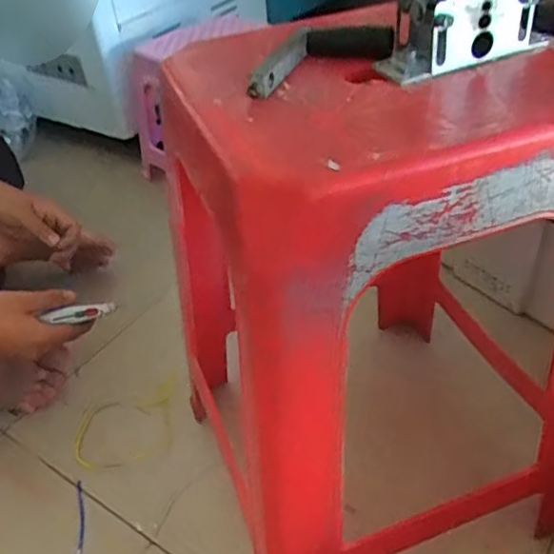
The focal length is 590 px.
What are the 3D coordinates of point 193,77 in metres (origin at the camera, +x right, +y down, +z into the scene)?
(-0.056, -0.134, 0.397)

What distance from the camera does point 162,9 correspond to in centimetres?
111.4

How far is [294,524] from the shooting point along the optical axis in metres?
0.433

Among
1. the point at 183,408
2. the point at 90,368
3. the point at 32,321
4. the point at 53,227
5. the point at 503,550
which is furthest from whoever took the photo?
the point at 90,368

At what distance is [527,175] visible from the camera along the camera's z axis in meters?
0.331

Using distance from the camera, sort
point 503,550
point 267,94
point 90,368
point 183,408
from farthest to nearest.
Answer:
point 90,368, point 183,408, point 503,550, point 267,94

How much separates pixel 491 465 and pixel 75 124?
38.01 inches

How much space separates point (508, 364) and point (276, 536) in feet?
1.024

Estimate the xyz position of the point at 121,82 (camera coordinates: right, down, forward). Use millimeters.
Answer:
(-280, -350, 1065)

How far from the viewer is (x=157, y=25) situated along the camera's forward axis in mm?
1130

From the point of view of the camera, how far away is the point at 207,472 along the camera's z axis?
2.169 ft

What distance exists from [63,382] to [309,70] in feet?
1.743

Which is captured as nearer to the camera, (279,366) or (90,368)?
(279,366)

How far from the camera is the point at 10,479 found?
68.0cm

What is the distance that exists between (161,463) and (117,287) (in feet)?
1.238

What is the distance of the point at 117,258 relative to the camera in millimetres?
948

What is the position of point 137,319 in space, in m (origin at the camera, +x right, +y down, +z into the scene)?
(-0.225, 0.068, 0.956)

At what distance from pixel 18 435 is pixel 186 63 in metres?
0.527

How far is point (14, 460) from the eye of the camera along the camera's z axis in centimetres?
69.7

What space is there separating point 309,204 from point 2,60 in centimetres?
113.0

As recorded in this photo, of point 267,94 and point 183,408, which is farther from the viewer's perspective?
point 183,408

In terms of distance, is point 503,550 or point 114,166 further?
point 114,166

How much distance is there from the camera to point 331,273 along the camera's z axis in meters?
0.319
